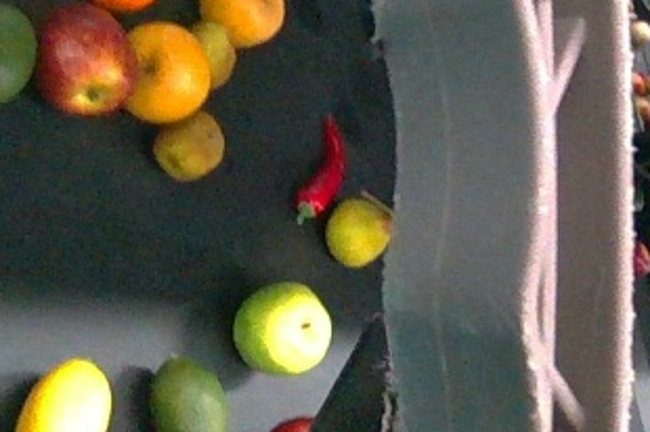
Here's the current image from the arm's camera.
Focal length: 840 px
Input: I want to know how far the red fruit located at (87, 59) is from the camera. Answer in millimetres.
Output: 597mm.
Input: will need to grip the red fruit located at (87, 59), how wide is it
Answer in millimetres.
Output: 67mm.
